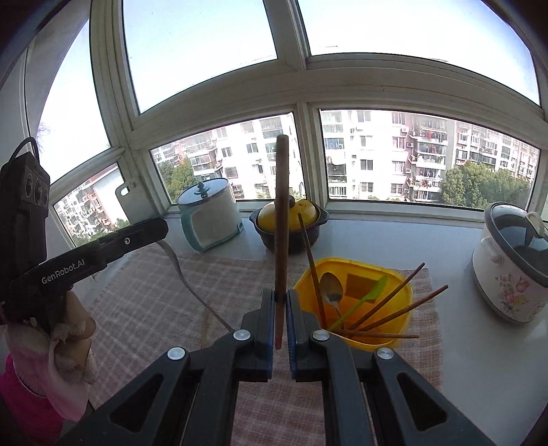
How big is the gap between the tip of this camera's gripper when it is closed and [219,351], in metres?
0.067

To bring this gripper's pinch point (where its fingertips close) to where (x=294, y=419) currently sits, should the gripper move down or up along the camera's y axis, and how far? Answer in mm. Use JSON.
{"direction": "down", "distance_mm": 225}

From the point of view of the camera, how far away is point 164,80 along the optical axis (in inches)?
19.18

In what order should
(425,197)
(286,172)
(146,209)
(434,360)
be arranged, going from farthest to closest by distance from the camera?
(146,209)
(425,197)
(434,360)
(286,172)

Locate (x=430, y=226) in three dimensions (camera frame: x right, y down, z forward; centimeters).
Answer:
(44.9, -3.7, 49.5)

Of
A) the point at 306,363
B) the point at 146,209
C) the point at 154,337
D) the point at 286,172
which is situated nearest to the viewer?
the point at 306,363

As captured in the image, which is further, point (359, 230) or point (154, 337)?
point (359, 230)

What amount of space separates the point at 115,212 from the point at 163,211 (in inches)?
9.20

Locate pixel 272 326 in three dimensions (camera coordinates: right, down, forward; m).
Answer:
(-0.002, 0.038, 0.087)

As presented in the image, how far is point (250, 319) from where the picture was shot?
0.301ft

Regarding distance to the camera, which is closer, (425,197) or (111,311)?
(111,311)

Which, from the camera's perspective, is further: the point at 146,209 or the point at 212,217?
the point at 146,209

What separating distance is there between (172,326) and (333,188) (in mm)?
579

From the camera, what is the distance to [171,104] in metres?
0.522

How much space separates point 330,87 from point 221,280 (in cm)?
52.5

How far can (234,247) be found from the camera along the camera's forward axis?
0.585 metres

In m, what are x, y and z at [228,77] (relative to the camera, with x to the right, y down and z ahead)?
(-0.128, -0.435, 0.433)

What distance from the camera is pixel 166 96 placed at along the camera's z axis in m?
0.526

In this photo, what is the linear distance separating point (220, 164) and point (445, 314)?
77.2 cm

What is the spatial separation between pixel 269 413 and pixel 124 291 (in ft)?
1.769

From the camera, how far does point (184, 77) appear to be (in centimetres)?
47.1

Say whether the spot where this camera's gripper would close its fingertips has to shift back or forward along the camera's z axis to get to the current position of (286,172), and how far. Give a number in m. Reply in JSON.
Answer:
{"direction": "back", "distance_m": 0.043}

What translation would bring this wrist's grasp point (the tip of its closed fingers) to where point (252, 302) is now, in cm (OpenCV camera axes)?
(-5.0, 9.4, 29.0)

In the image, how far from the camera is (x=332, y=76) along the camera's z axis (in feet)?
1.186

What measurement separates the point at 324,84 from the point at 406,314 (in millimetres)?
481

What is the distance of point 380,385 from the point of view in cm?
5.0

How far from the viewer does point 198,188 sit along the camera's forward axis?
1.884ft
